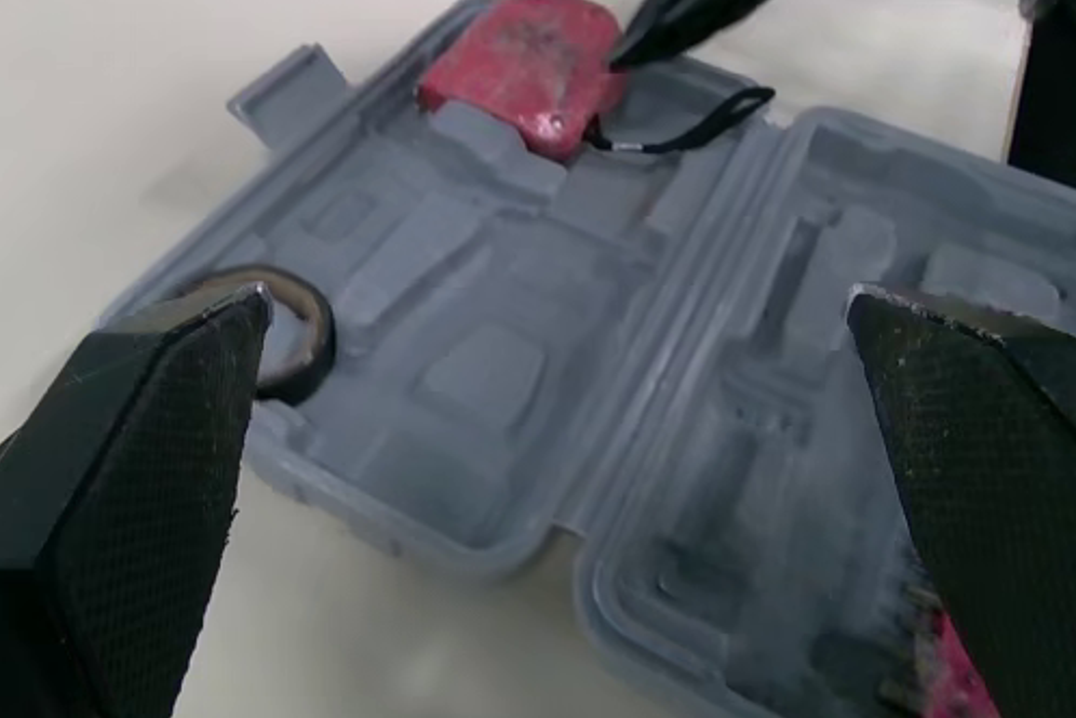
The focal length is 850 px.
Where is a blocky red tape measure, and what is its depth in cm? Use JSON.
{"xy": [523, 76], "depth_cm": 28.3}
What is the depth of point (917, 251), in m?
0.25
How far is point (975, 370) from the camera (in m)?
0.08
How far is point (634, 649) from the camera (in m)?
0.16
